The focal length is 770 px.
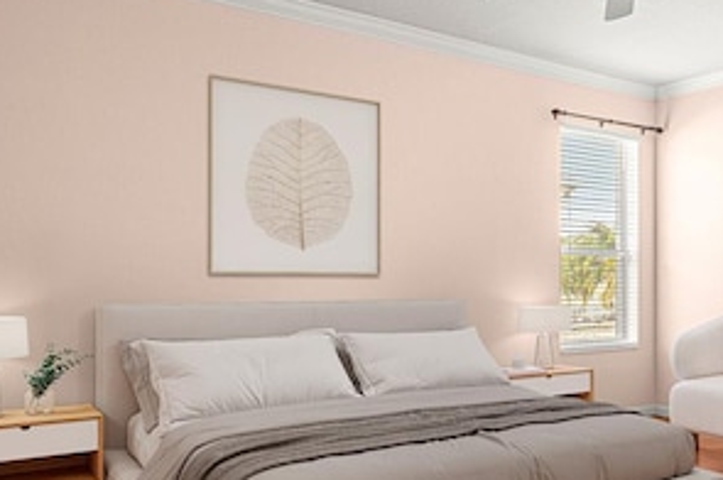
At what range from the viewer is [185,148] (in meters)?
4.49

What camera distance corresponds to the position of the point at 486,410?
11.2ft

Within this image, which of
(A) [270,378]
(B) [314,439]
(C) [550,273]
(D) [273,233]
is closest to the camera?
(B) [314,439]

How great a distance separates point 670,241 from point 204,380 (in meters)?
4.28

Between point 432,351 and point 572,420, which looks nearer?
point 572,420

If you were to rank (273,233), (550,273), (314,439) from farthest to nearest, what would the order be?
(550,273) → (273,233) → (314,439)

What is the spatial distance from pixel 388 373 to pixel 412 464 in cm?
151

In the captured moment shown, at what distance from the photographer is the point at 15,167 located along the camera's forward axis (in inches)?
161

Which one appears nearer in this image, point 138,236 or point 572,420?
point 572,420

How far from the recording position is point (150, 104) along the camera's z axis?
440 cm

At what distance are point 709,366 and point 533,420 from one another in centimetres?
257

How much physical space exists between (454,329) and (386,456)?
7.82 ft

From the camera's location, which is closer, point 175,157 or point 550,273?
point 175,157

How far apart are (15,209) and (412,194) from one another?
2.36 metres

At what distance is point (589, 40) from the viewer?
5245 mm

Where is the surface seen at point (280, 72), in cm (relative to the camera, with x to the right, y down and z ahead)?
(-46, -100, 477)

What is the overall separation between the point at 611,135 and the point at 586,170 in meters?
0.39

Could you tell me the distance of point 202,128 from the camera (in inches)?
178

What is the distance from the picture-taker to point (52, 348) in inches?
162

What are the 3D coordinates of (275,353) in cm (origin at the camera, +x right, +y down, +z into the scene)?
(-42, 59, 400)

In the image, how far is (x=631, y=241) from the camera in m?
6.34

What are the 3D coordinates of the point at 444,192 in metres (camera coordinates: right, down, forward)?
(0.60, -0.33, 5.37)

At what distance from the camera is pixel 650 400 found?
20.7 feet
